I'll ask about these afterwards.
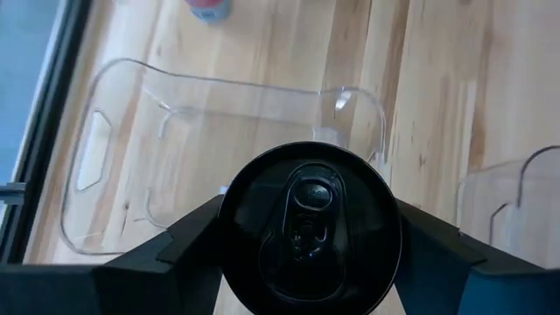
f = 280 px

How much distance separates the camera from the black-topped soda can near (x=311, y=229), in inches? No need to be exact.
~3 inches.
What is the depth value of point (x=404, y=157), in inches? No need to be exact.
~13 inches.
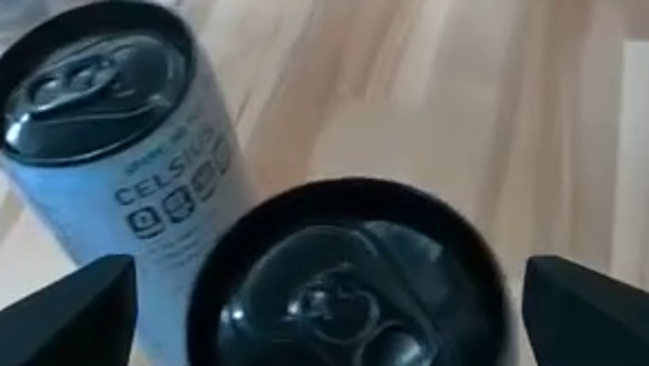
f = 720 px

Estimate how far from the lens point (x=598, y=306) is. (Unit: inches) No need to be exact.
~4 inches.
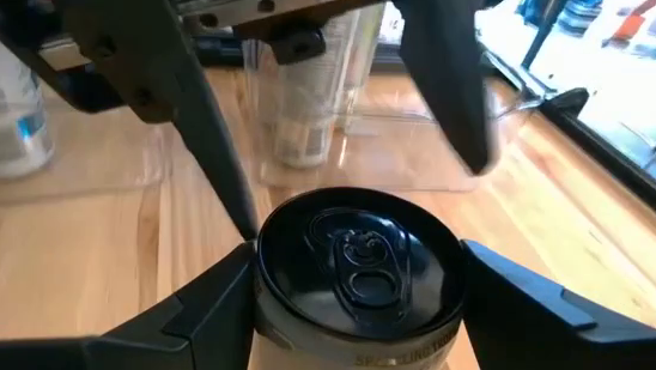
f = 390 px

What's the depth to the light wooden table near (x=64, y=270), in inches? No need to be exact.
~10 inches.
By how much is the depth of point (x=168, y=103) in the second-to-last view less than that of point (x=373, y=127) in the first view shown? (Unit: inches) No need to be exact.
7 inches.
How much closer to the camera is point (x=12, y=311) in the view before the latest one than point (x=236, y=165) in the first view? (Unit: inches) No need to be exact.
10 inches.
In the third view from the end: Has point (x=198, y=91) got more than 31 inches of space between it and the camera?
Nope.
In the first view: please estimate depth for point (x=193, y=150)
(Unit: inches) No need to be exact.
~14 inches.
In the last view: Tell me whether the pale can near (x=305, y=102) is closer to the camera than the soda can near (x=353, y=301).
Nope.
